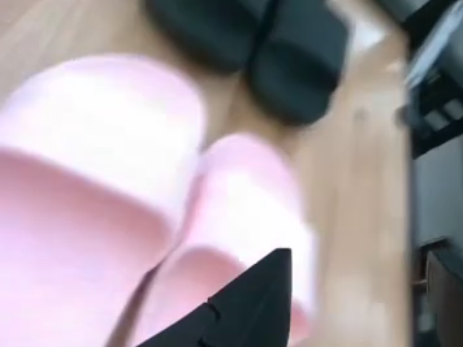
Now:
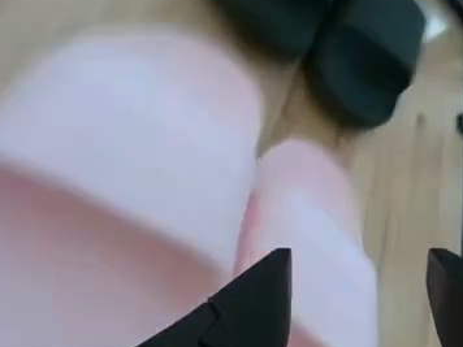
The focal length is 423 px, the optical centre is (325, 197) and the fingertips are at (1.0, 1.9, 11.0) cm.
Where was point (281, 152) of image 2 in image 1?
[225, 144]
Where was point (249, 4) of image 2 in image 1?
[189, 30]
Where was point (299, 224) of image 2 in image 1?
[244, 200]
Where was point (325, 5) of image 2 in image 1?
[256, 26]
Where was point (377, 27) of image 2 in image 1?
[302, 40]
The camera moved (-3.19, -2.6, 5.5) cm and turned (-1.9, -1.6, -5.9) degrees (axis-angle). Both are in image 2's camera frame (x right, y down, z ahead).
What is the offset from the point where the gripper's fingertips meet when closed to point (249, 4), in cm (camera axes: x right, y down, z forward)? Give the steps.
In image 1: (189, 30)
Lens distortion: small
Without the rotation = (189, 30) rotated by (1.9, 1.6, 5.9) degrees = (219, 2)
Shift in x = 219 - 249 = -30 px
Pixels from centre = 219 - 325 = -106 px
Depth = (focal length × move right - pixels from centre × move ahead) / shift = (423 × (-3.19) - (-106) × 5.5) / (-30) = (-1349.37 - (-583)) / (-30) = -766.37 / (-30) = 25.5 cm
Right of the camera ≈ -4.7 cm
Down from the camera ≈ -11.8 cm
Offset = (right, down, depth) - fingertips = (-4.7, -11.8, 25.5) - (1.0, 1.9, 11.0) = (-5.7, -13.7, 14.5) cm
Would closing now pinch that exact spot? no
